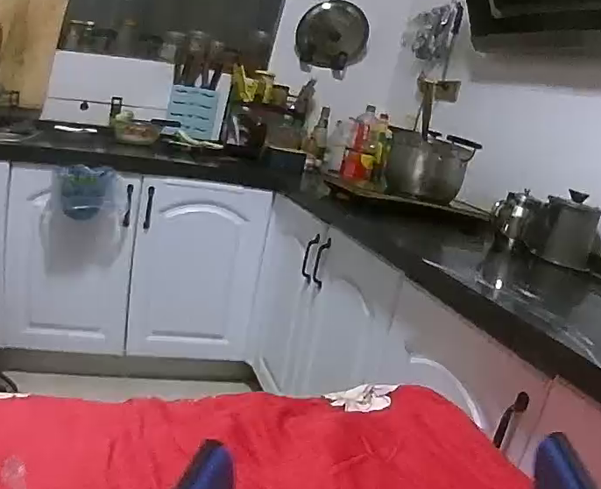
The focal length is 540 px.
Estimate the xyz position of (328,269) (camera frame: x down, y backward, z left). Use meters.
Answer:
(0.058, -1.255, -0.066)

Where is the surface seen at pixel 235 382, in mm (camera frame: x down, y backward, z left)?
(469, -1817, 232)

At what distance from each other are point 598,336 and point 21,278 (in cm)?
154.4

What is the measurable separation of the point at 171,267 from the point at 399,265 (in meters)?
0.941

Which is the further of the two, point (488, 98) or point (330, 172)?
point (330, 172)

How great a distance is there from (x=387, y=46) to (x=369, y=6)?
0.637ft

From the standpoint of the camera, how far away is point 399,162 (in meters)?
1.432

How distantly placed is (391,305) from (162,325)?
97.7 cm

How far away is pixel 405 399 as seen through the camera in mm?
655

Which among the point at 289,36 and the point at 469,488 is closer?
the point at 469,488

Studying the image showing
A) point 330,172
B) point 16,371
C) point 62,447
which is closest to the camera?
point 62,447

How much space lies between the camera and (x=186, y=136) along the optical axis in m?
2.015

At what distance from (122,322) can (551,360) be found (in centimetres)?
140.6

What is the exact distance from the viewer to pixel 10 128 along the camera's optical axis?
1.724 m

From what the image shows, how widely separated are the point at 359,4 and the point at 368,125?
67.3 cm

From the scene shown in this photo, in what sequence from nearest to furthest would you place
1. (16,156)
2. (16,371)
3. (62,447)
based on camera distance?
(62,447) → (16,156) → (16,371)

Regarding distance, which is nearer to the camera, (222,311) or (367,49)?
(222,311)

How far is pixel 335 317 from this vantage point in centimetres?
119.1

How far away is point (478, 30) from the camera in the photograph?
62.05 inches

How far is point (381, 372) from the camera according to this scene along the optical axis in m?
0.967

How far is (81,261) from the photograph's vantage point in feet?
5.124

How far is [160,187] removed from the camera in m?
1.579

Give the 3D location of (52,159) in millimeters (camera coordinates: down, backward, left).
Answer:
(-263, -1455, 729)
